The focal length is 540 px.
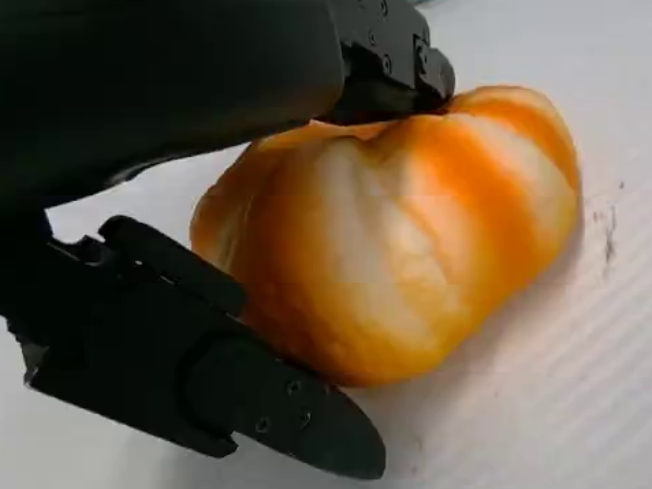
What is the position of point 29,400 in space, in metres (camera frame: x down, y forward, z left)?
(0.058, 0.202, 0.109)

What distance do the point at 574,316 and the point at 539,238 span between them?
0.021m

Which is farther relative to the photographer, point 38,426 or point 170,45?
point 38,426

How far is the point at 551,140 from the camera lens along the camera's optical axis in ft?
0.426

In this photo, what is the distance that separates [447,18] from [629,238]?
4.80 inches

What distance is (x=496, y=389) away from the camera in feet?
0.408

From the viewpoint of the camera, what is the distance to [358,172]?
0.119m

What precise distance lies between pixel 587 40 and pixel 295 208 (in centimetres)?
12.1

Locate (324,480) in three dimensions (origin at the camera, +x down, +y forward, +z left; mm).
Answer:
(58, 133, 0)

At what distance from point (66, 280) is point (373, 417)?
0.277 feet

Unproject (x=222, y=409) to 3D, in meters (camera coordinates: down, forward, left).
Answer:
(0.028, 0.091, 0.017)

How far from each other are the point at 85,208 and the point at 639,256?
0.232 metres

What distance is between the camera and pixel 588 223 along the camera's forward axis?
13.5 cm

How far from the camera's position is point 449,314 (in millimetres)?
116

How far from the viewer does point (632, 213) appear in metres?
0.131

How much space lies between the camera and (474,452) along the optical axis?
11.9cm

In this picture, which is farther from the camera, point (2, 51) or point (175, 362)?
point (175, 362)

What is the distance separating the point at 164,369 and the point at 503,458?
75 mm

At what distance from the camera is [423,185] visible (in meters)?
0.118

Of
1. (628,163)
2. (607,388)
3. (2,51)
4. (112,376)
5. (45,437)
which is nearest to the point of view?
(2,51)

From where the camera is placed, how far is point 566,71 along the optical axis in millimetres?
166

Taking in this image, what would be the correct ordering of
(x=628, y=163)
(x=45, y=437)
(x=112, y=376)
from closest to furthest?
1. (x=112, y=376)
2. (x=628, y=163)
3. (x=45, y=437)

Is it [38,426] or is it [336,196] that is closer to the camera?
[336,196]
